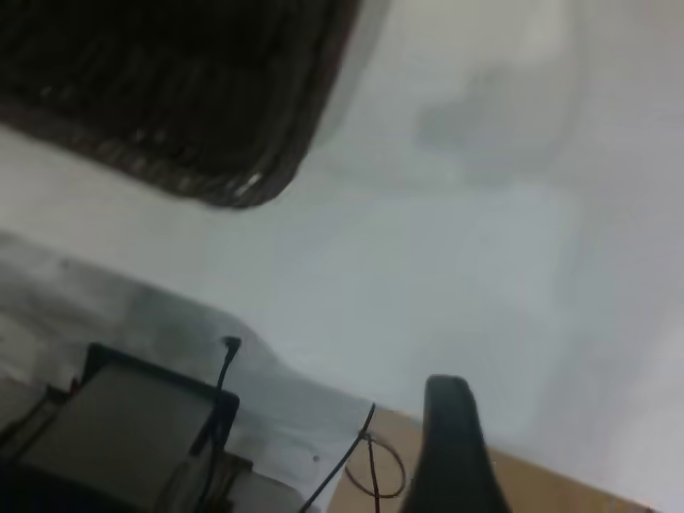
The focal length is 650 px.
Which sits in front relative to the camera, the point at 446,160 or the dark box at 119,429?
the point at 446,160
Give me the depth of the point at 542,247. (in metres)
The point at 542,247 sits about 0.350 m away.
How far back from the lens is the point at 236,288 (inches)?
Roughly 15.5 in from the viewpoint.
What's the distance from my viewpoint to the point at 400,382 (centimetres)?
The camera is 39.9 cm from the point at 400,382.
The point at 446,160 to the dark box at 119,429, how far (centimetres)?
That's roughly 51.6 cm.
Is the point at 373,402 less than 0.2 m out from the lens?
no
